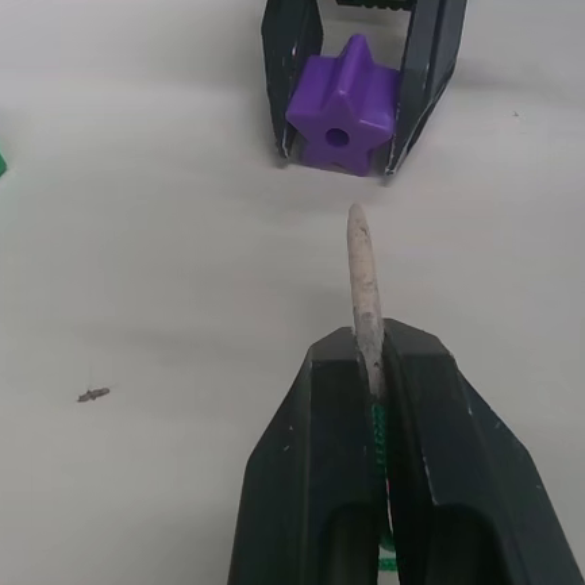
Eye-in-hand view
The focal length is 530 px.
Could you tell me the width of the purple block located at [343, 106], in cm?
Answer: 3.1 centimeters
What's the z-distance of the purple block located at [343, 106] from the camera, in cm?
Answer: 15.2 centimeters
